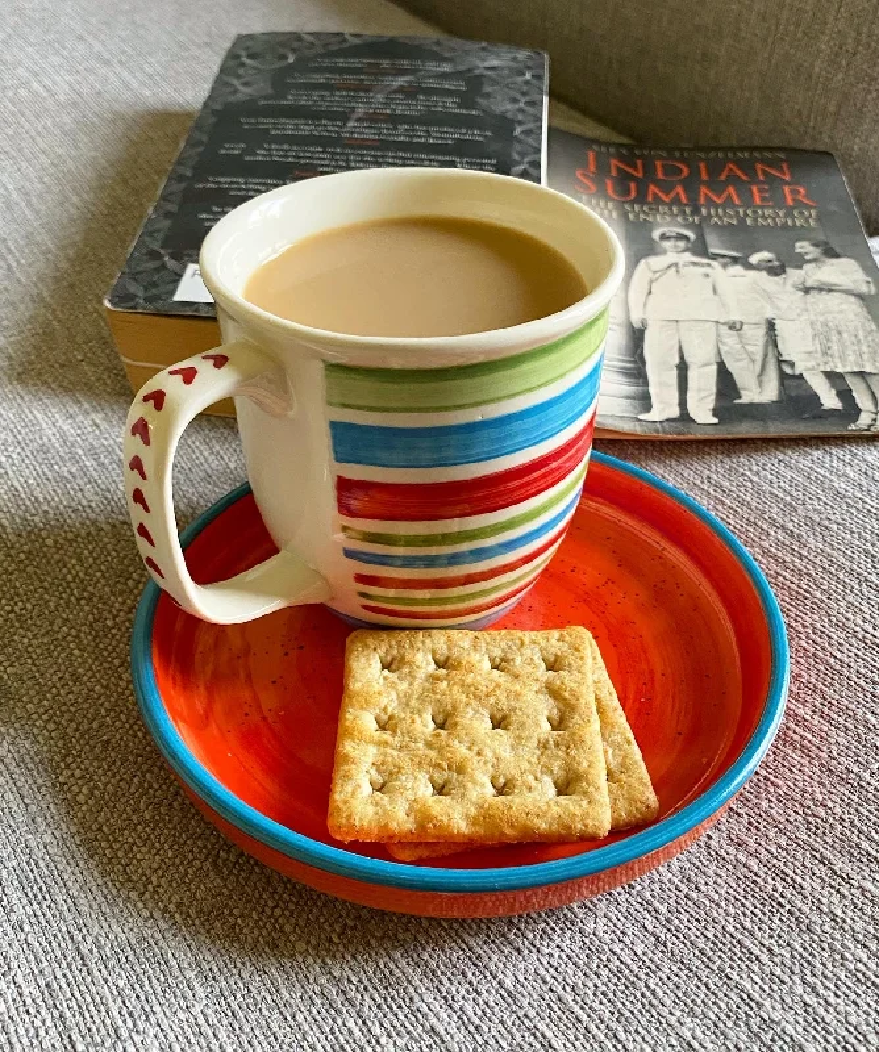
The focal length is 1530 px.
Query: Is the distance from the camera to the mug rim @ (432, 345) smaller than the distance from the camera to the book @ (305, 140)? True or false?
Result: true
Query: Is the distance from the camera to the spot at (162, 526) smaller than the distance from the camera to the spot at (758, 466)? True or false?
Result: true
Query: Work out how far the square cracker @ (470, 739) is from the mug rim @ (432, 345). I need it in cm.
Result: approximately 9 cm
Query: i need the depth for the spot at (308, 589)
I need it in cm.
Result: approximately 37 cm
Query: Along the viewing direction, how far away is the striped mug @ (386, 421) (cm)?
Result: approximately 32 cm
Query: How far are the spot at (162, 526) and the striped mug @ (386, 421) from each other (cm)?
Result: approximately 5 cm
Query: Where along the depth axis is the square cracker @ (470, 739), counting from the camera (cm)?
Result: approximately 33 cm
